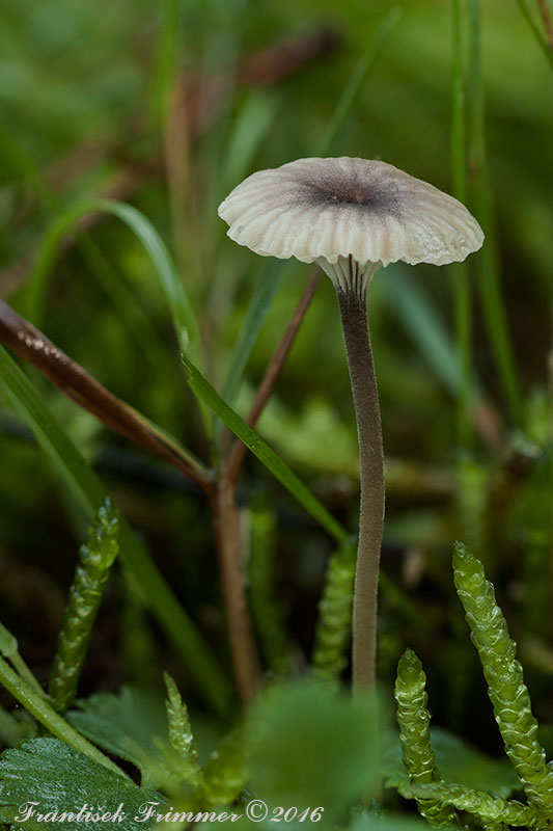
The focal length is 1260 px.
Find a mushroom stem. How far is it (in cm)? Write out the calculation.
Position in the image: (368, 481)
Edge pixels: (356, 282), (368, 687)
Size in the image = sqrt((368 - 356)**2 + (687 - 282)**2) = 405 px
True size ~ 1.8 cm
Distance = focal length * true size / size in the image = 1260 * 1.8 / 405 = 5.6 cm
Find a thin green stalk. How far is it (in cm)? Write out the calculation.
Position in the image: (84, 606)
Edge pixels: (57, 709), (109, 500)
Size in the image = sqrt((109 - 57)**2 + (709 - 500)**2) = 215 px
True size ~ 1.0 cm
Distance = focal length * true size / size in the image = 1260 * 1.0 / 215 = 5.9 cm
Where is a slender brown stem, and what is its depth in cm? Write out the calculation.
Position in the image: (230, 517)
Edge pixels: (243, 698), (318, 268)
Size in the image = sqrt((318 - 243)**2 + (698 - 268)**2) = 436 px
True size ~ 2.3 cm
Distance = focal length * true size / size in the image = 1260 * 2.3 / 436 = 6.6 cm
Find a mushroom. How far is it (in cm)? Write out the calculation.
Position in the image: (352, 252)
Edge pixels: (343, 157), (372, 680)
Size in the image = sqrt((372 - 343)**2 + (680 - 157)**2) = 524 px
True size ~ 2.3 cm
Distance = focal length * true size / size in the image = 1260 * 2.3 / 524 = 5.5 cm
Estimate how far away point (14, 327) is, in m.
0.059
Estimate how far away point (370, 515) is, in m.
0.056
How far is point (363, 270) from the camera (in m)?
0.056
